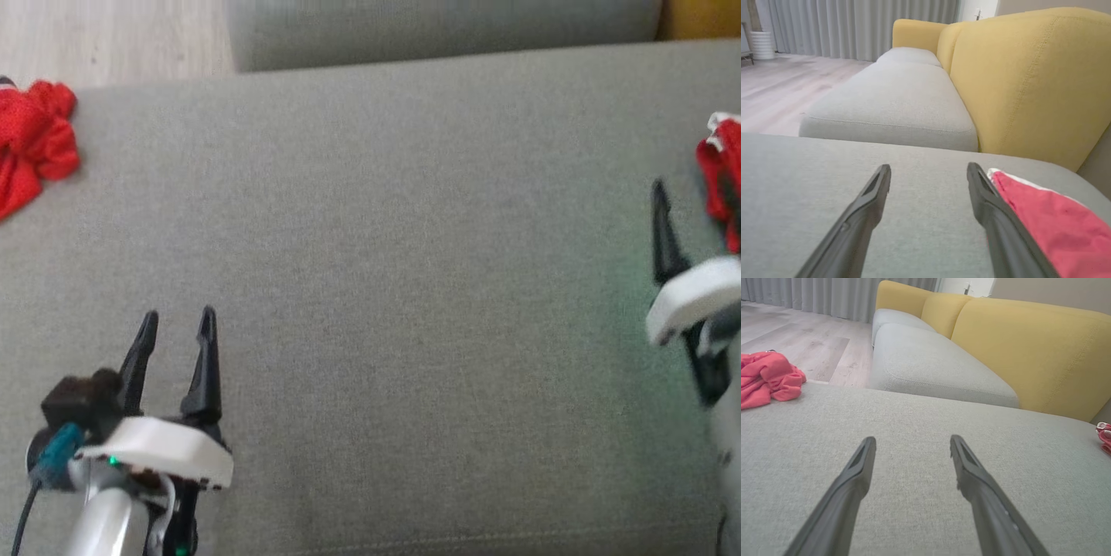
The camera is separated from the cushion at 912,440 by 277 millimeters.
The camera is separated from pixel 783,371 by 294 millimeters.
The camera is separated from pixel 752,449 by 196 millimeters.
